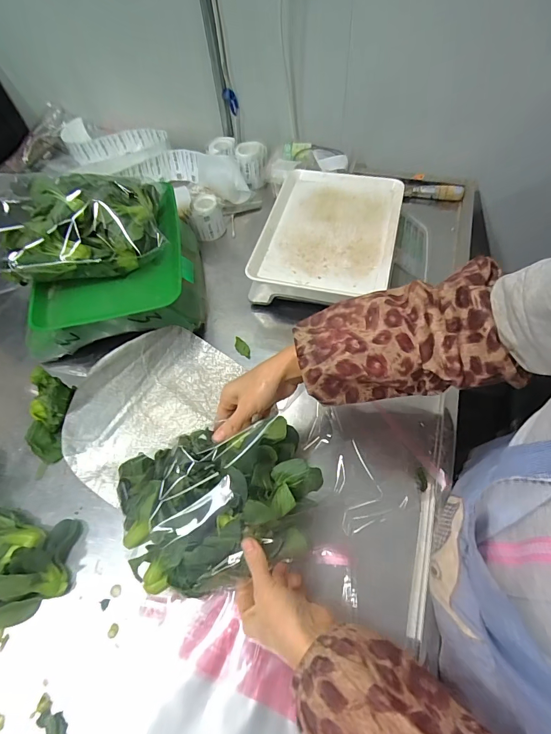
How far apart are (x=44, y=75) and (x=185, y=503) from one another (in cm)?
103.6

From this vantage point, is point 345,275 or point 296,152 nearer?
point 345,275

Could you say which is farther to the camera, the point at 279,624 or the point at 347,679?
the point at 279,624

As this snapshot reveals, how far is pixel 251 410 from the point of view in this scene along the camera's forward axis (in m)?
0.416

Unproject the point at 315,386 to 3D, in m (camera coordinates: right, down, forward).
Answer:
(0.043, 0.021, 0.392)

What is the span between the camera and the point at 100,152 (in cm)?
78.3

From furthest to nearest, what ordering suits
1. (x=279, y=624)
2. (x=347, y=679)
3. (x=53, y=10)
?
(x=53, y=10) > (x=279, y=624) > (x=347, y=679)

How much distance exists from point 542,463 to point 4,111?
1.281m

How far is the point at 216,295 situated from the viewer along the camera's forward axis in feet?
2.134

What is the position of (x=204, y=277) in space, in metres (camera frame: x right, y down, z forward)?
(-0.127, -0.160, 0.654)

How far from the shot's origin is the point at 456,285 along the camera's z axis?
333mm

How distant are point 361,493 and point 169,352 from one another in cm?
34.8

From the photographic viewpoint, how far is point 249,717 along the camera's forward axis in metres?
0.364

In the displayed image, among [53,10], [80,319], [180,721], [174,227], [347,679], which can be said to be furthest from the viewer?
[53,10]

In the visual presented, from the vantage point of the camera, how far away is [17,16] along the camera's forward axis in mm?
746

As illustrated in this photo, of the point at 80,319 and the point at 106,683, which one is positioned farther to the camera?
the point at 80,319

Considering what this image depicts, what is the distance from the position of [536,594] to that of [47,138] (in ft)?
3.871

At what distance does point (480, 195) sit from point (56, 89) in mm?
1010

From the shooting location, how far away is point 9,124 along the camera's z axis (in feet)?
3.042

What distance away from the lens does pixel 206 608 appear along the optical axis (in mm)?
414

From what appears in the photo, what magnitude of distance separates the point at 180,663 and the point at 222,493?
0.195 metres

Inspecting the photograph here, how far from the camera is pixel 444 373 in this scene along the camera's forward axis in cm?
34.9

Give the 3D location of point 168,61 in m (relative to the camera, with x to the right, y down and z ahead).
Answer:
(-0.217, -0.623, 0.743)
